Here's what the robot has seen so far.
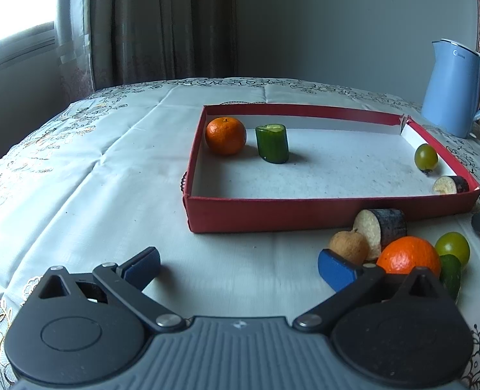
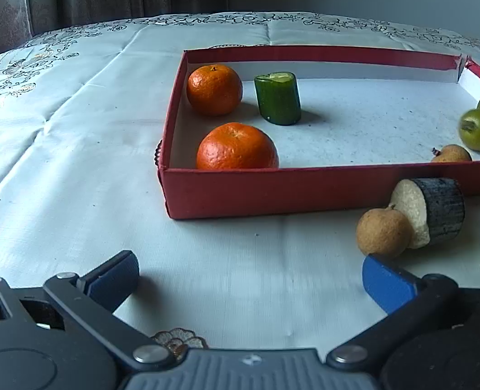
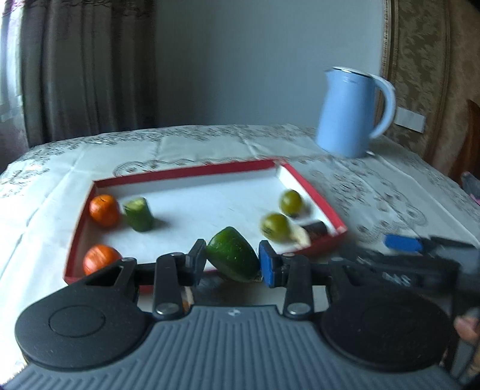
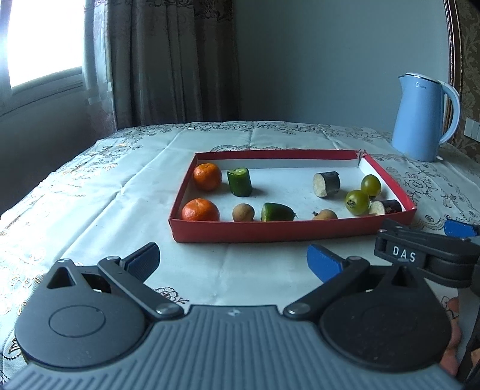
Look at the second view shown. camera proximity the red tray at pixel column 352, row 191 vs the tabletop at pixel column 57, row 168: The red tray.
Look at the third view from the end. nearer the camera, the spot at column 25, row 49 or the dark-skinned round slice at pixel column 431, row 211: The dark-skinned round slice at pixel column 431, row 211.
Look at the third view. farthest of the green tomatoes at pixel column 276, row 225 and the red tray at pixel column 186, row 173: The red tray.
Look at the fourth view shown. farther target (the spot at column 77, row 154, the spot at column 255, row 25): The spot at column 255, row 25.
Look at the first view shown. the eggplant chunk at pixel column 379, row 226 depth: 5 inches.
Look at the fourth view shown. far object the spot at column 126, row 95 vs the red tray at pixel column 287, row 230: The spot at column 126, row 95.
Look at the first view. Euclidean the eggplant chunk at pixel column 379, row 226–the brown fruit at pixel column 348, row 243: 1 inch.
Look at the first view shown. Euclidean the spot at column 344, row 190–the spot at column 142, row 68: 31 inches.
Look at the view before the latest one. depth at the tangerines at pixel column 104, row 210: 10 inches.
